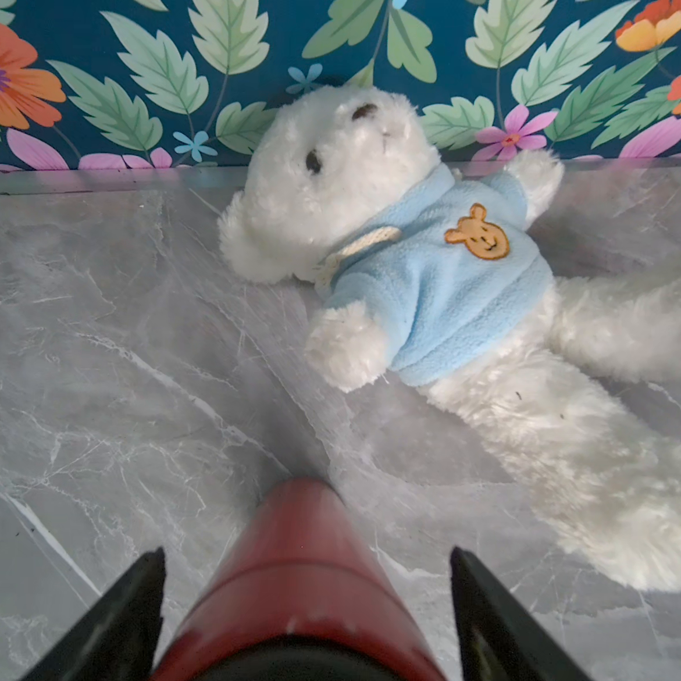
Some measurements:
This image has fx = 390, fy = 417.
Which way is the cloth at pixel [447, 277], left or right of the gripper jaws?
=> Right
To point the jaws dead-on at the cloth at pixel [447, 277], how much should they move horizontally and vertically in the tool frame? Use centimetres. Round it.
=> Right 7cm, up 3cm
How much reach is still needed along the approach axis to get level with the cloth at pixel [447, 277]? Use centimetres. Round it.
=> 13cm
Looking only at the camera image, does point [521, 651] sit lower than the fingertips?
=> Yes
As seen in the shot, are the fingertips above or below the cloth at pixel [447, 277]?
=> Below
